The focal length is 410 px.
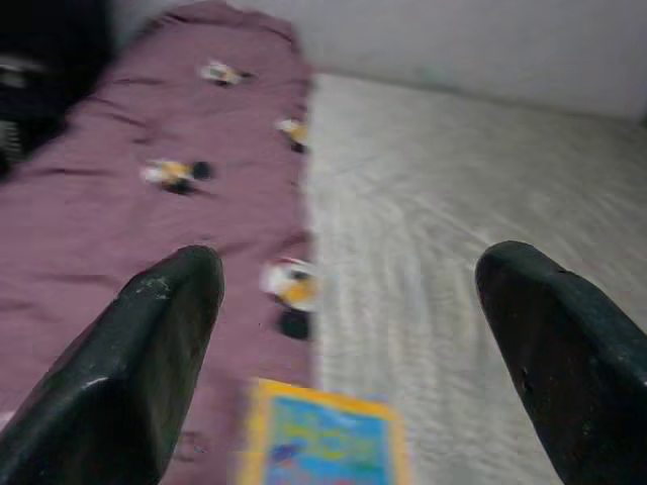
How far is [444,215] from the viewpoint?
2.624 ft

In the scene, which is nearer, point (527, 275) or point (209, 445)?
point (527, 275)

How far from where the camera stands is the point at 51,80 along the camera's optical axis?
39.15 inches

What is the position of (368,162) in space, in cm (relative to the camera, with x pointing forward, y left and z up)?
(90.8, -9.4, 18.1)

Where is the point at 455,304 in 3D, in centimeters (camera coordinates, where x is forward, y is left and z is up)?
(61.9, -19.5, -9.2)

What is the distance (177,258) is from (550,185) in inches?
41.86

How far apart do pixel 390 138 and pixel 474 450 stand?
0.75m

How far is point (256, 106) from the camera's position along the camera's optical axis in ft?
3.11

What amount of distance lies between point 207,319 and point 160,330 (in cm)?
2.8

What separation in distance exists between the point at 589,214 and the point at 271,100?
0.78 meters

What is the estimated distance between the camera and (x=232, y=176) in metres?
0.74

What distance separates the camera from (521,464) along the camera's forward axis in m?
0.45

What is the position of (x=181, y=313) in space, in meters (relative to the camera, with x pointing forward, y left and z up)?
(0.075, 0.026, -0.013)

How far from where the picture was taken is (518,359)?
0.275 feet

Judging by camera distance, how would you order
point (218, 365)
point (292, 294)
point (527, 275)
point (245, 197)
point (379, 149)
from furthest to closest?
1. point (379, 149)
2. point (245, 197)
3. point (292, 294)
4. point (218, 365)
5. point (527, 275)

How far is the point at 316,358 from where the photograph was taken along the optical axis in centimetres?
50.3

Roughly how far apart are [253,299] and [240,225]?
14.8 centimetres

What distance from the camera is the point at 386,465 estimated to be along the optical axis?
0.41 meters

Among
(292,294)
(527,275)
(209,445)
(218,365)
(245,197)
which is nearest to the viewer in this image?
(527,275)

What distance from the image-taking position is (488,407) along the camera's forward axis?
1.616 ft

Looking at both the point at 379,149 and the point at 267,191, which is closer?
the point at 267,191

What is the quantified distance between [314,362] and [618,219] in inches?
31.75

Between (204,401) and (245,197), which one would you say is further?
(245,197)
